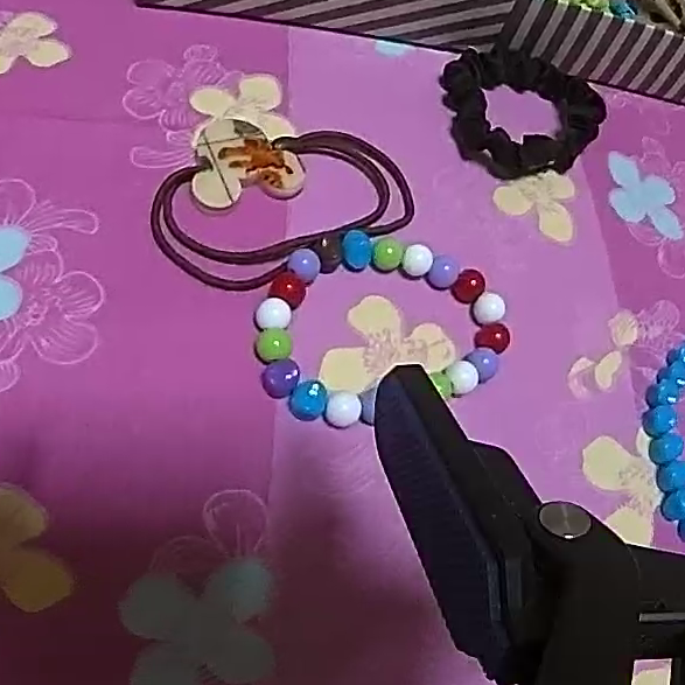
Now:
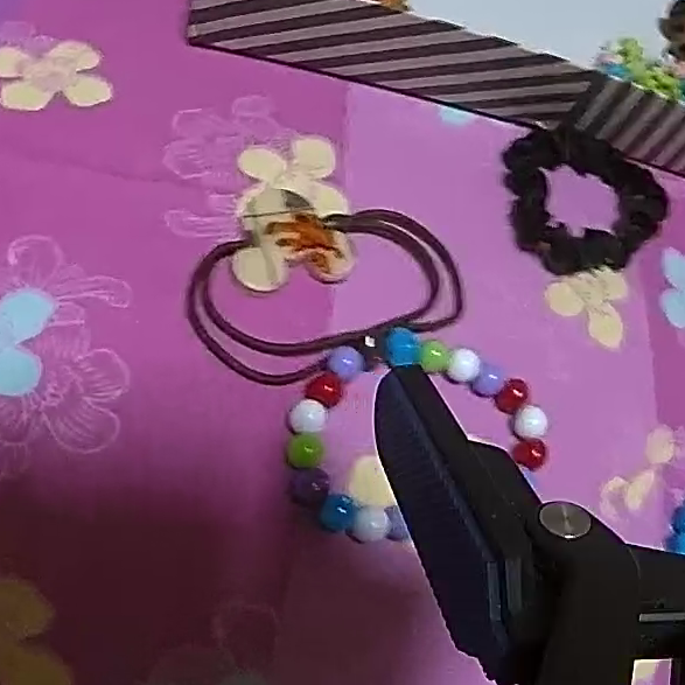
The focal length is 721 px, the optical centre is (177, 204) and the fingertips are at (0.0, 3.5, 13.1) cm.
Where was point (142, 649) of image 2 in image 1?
[139, 549]
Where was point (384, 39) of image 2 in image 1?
out of view
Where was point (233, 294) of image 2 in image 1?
[194, 213]
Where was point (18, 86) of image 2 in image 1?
out of view
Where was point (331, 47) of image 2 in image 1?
out of view
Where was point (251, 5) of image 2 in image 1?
out of view
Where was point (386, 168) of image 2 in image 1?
[330, 96]
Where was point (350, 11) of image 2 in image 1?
out of view
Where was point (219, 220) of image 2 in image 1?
[176, 152]
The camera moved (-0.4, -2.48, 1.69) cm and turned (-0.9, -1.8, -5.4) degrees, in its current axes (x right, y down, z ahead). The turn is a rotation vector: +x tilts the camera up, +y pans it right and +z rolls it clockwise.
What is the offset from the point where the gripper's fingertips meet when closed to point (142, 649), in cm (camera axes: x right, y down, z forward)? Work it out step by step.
In image 1: (139, 549)
Lens distortion: too large to triangulate
Depth ≈ 14.2 cm
Right of the camera ≈ -0.8 cm
Down from the camera ≈ 10.2 cm
From the fingertips = (right, down, depth) − fingertips = (-0.8, 10.2, 14.2) − (0.0, 3.5, 13.1) = (-0.8, 6.7, 1.1) cm
Would the fingertips close on that exact spot? no
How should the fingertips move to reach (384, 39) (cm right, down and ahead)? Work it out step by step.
In image 1: out of view, so can't triangulate
Depth ≈ 23.5 cm
Right of the camera ≈ 7.1 cm
Down from the camera ≈ -5.7 cm
From the fingertips = (right, down, depth) − fingertips = (7.1, -5.7, 23.5) − (0.0, 3.5, 13.1) = (7.1, -9.2, 10.4) cm
Would the fingertips close on that exact spot? no
